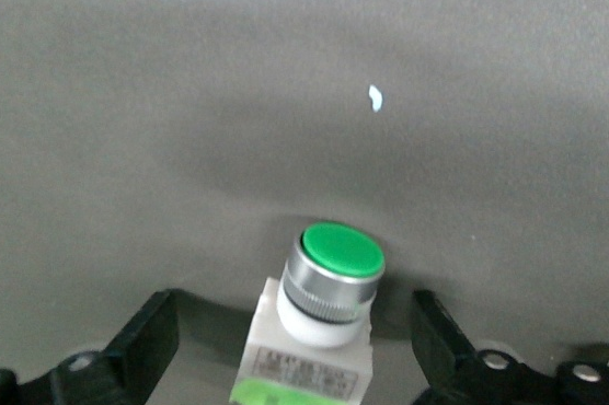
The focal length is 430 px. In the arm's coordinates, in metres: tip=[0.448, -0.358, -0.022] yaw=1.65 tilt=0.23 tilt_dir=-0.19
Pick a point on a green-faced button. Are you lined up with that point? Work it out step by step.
Green-faced button: pixel (317, 322)
Spot straight below the gripper: (296, 320)
Offset right in the picture ≈ 0.011 m
Offset up in the picture ≈ 0.030 m
Picture right, in the arm's axes = (cos(yaw), sin(yaw)) = (cos(1.65), sin(1.65)) = (-0.079, 0.997)
Picture up, in the arm's axes = (-sin(yaw), cos(yaw)) = (-0.997, -0.079)
Move = offset right * picture right + offset up * picture up = 0.011 * (-0.079, 0.997) + 0.030 * (-0.997, -0.079) = (-0.031, 0.009) m
New position = tip + move = (0.448, -0.358) + (-0.031, 0.009) = (0.417, -0.349) m
Distance to move = sqrt((-0.031)^2 + 0.009^2) = 0.032 m
Lined up (within 0.02 m)? 0.032 >= 0.02, so no
